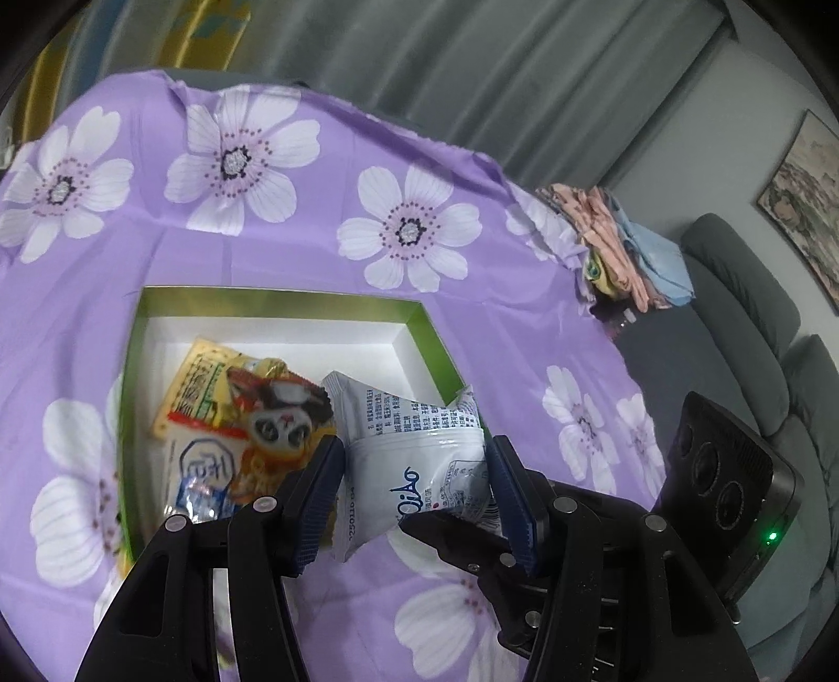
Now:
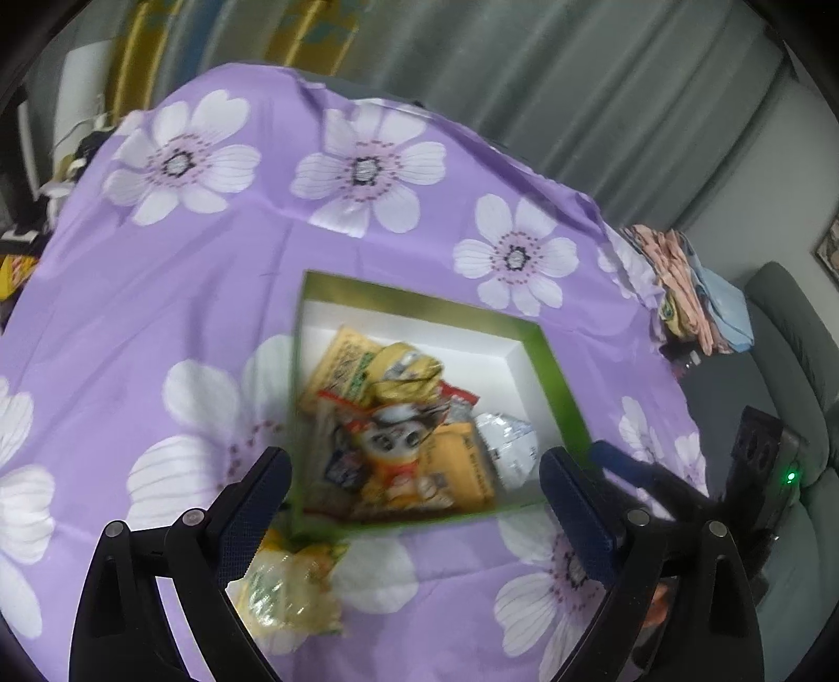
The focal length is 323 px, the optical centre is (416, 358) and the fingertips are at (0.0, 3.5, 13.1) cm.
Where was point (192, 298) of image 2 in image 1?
[63, 332]
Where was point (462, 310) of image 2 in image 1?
[333, 300]
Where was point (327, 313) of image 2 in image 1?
[181, 326]
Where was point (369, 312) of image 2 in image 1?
[226, 318]
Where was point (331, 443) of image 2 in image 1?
[180, 469]
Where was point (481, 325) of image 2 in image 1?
[356, 313]
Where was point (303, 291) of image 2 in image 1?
[138, 312]
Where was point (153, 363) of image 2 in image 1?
[35, 406]
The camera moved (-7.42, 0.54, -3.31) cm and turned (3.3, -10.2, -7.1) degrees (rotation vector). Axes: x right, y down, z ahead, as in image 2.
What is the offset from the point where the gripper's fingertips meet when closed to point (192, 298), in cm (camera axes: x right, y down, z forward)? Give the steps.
Match in image 1: (63, 332)
Lens distortion: too large to triangulate
Depth by eye ≈ 24.2 cm
Right of the camera ≈ -20.6 cm
Down from the camera ≈ -5.5 cm
From the fingertips = (right, down, depth) − fingertips = (-20.6, -5.5, 24.2) − (0.0, 3.5, 13.1) = (-20.6, -9.0, 11.1) cm
If I closed now, would that point be between the fingertips? no
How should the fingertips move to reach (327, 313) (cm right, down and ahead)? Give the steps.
Match in image 1: (181, 326)
Lens distortion: too large to triangulate
Depth by eye ≈ 28.9 cm
Right of the camera ≈ -8.2 cm
Down from the camera ≈ -4.2 cm
From the fingertips = (right, down, depth) − fingertips = (-8.2, -4.2, 28.9) − (0.0, 3.5, 13.1) = (-8.2, -7.7, 15.8) cm
If I closed now, would that point be between the fingertips? no
